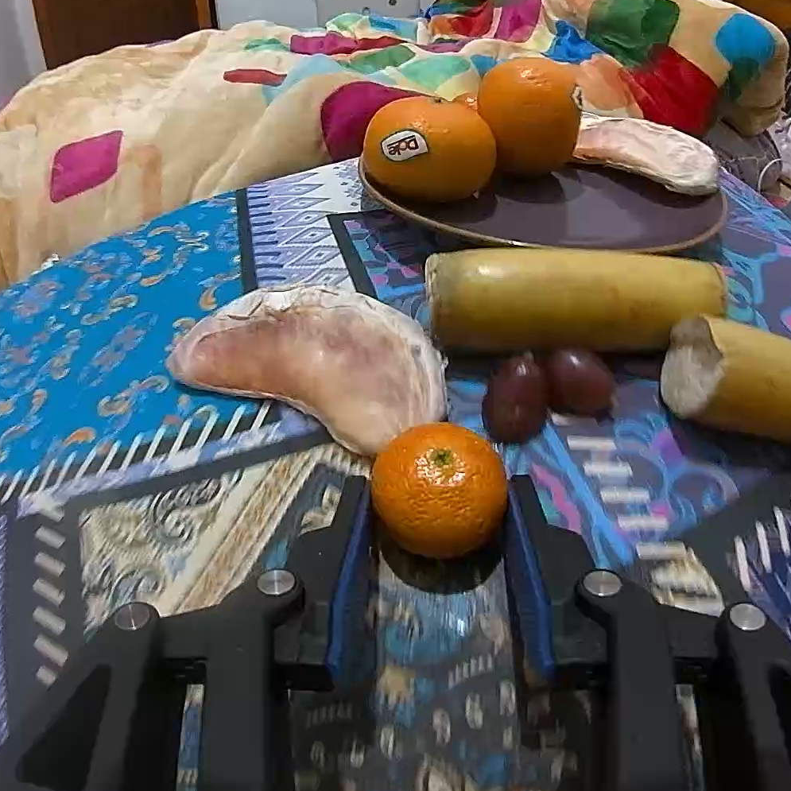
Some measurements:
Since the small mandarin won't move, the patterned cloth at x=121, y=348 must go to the right in the image to meet it.
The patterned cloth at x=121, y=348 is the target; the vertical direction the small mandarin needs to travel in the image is up.
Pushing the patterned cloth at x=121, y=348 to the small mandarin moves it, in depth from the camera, closer
